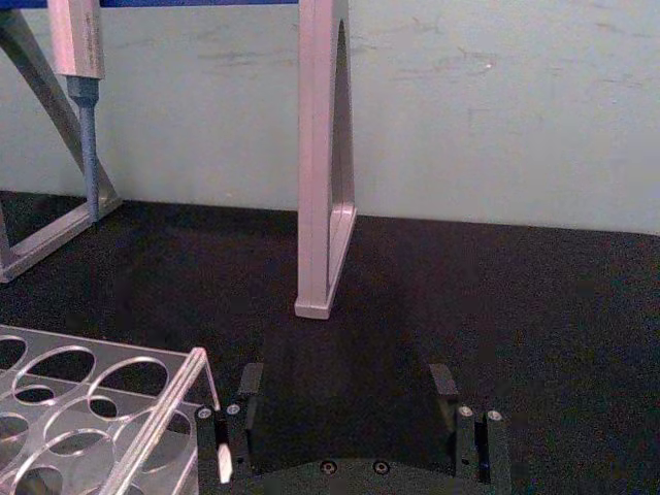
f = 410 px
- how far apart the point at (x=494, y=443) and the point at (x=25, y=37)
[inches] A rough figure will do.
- about 18 inches
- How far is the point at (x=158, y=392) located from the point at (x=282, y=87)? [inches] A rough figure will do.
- about 12 inches
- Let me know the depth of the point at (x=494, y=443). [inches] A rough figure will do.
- about 5 inches
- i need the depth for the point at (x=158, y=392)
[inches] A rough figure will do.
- about 10 inches
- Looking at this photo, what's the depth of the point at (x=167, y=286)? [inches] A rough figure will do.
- about 13 inches
